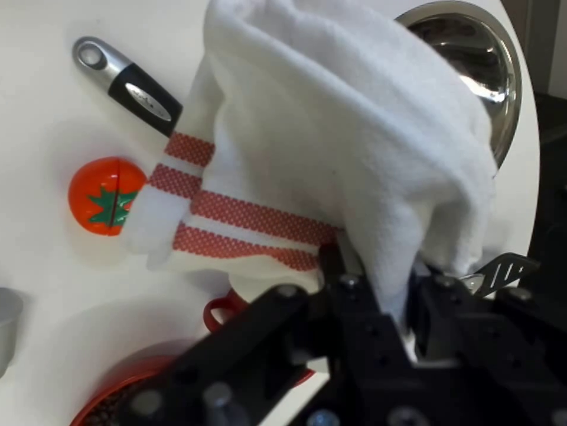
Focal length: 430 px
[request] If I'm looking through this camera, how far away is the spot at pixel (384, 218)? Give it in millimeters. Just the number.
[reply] 131
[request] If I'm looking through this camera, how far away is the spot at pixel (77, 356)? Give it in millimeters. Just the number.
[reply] 401
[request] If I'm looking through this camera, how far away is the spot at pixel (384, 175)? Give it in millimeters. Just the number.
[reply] 128
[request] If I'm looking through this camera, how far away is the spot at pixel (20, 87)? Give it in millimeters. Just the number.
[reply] 304
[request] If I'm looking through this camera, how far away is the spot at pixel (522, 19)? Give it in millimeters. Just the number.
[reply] 1240
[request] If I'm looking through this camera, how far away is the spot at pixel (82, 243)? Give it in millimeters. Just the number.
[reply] 363
